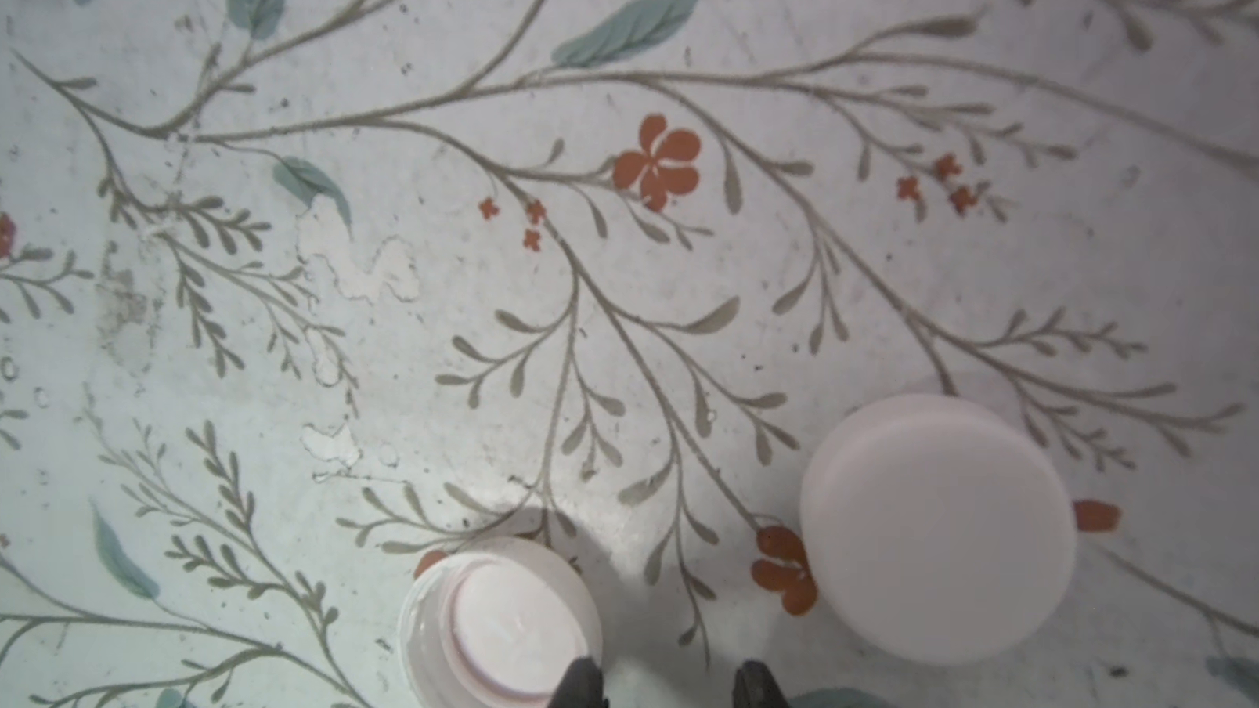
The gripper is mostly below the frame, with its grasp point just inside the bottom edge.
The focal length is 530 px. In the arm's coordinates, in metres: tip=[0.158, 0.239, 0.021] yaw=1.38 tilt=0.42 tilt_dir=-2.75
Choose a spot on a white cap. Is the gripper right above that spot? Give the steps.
White cap: pixel (937, 524)
Where the gripper would land: (684, 659)
Offset right in the image: about 0.042 m
Offset up in the image: about 0.034 m
Image right, in the arm's axes = (cos(yaw), sin(yaw)) = (cos(1.38), sin(1.38)) = (0.190, 0.982)
Image up, in the arm's axes = (-sin(yaw), cos(yaw)) = (-0.982, 0.190)
Move = offset right * image right + offset up * image up = 0.042 * (0.190, 0.982) + 0.034 * (-0.982, 0.190) = (-0.025, 0.048) m
Goal = tip + move = (0.158, 0.239) + (-0.025, 0.048) = (0.133, 0.287) m
Length of the move = sqrt((-0.025)^2 + 0.048^2) = 0.054 m
Lined up (within 0.02 m)? 0.054 >= 0.02, so no
